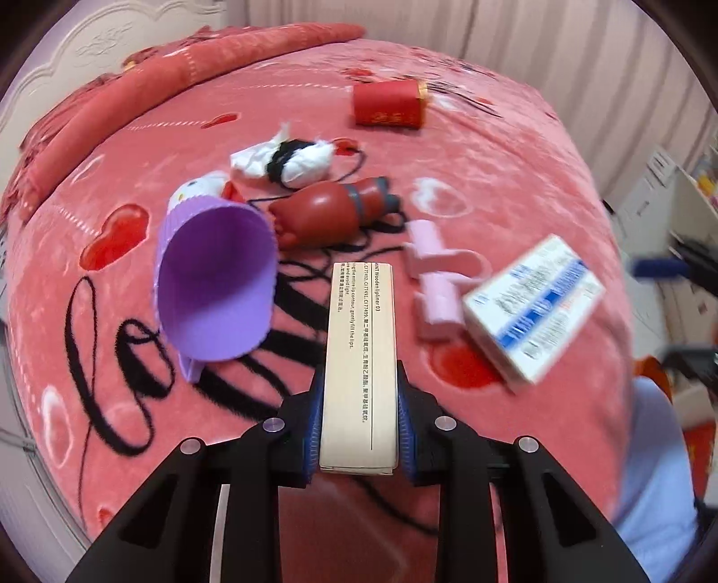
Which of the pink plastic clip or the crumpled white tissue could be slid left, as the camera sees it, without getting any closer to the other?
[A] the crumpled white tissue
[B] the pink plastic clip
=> A
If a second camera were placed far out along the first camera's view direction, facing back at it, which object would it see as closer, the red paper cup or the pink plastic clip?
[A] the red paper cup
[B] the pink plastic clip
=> A
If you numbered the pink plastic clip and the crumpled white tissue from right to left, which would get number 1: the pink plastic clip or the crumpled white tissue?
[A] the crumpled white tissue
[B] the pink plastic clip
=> B
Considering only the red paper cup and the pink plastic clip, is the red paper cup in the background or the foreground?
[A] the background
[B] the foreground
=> A
